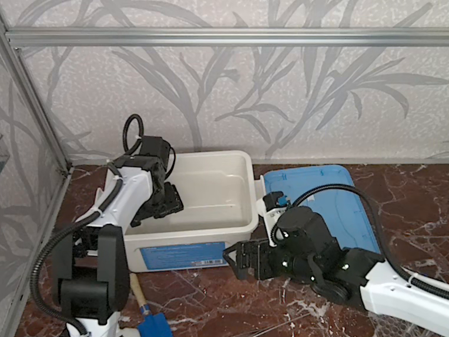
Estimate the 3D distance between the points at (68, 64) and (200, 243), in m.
0.543
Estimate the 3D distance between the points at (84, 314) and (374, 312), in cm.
40.9
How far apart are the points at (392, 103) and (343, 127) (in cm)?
14.2
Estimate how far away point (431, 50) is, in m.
1.027
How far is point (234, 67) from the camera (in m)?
1.056
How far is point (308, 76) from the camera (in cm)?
107.5
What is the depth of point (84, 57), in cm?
102.5
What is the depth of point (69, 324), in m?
0.612
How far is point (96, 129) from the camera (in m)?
1.189
